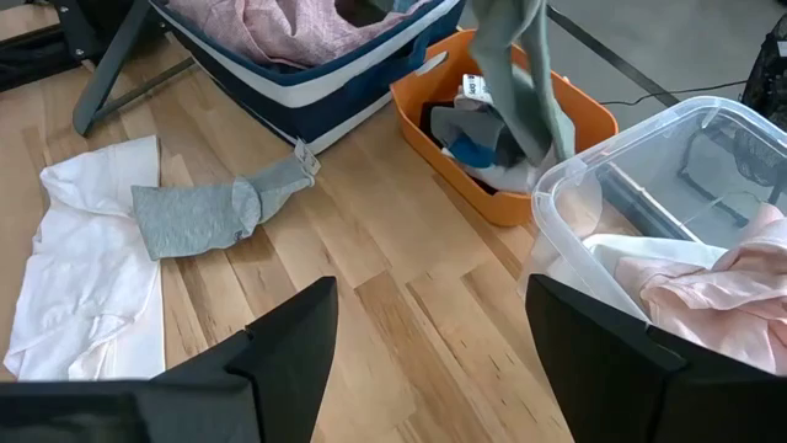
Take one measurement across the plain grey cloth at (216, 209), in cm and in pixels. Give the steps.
True size ≈ 14.9 cm
Edge pixels: (139, 225), (289, 196)
Size in the image = sqrt((289 - 139)^2 + (225 - 196)^2) = 153 px
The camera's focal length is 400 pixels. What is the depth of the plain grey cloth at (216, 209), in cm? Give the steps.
Depth = focal length * true size / size in the image = 400 * 14.9 / 153 = 39.0 cm
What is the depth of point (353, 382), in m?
0.333
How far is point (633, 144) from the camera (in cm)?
27.2
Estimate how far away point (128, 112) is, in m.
0.490
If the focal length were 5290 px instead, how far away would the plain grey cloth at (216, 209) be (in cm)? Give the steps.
Depth = focal length * true size / size in the image = 5290 * 14.9 / 153 = 515.2 cm
